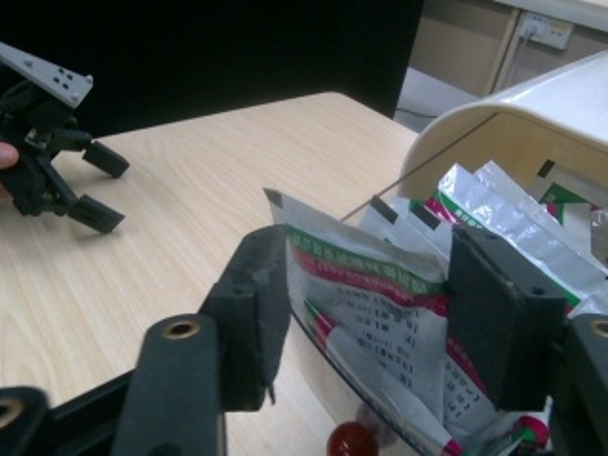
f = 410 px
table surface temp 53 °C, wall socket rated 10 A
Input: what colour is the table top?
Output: Light wood / beige
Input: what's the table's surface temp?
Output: 53 °C
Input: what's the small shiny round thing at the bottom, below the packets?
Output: It looks like a glossy ball or bead.
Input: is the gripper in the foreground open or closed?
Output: Open, jaws apart
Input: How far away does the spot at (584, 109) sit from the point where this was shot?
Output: 14.0 cm
